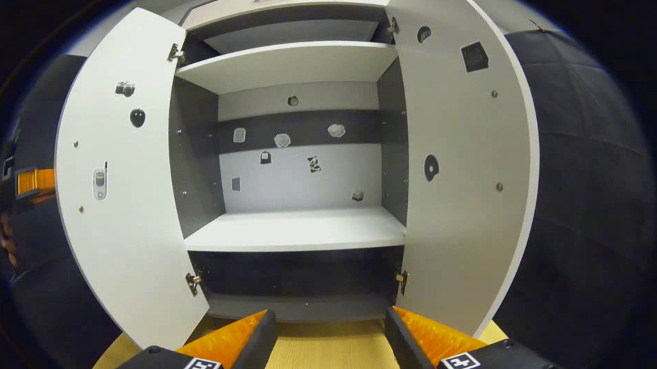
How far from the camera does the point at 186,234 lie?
1.345ft

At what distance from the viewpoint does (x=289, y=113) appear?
0.599 m

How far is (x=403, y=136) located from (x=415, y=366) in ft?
1.450

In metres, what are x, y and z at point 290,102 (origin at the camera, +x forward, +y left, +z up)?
(0.596, 0.108, 0.273)

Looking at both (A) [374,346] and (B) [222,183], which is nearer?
(A) [374,346]

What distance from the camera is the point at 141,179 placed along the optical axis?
28.4 cm

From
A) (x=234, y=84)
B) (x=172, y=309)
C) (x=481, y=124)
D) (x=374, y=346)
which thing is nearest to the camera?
(x=481, y=124)

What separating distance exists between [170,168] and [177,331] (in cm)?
38.2

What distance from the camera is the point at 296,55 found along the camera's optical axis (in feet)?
1.348

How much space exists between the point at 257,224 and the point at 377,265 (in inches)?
14.96

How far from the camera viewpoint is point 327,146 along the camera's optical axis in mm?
614

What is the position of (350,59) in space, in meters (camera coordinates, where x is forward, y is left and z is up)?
(0.444, -0.051, 0.336)

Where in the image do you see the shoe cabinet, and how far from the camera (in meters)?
(297,229), 0.453 meters

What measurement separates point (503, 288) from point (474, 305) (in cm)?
5.0

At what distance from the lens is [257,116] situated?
0.595 metres

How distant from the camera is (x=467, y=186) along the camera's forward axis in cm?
20.5

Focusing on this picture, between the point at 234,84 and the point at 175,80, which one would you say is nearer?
the point at 175,80

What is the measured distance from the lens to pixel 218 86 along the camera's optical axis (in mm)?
513
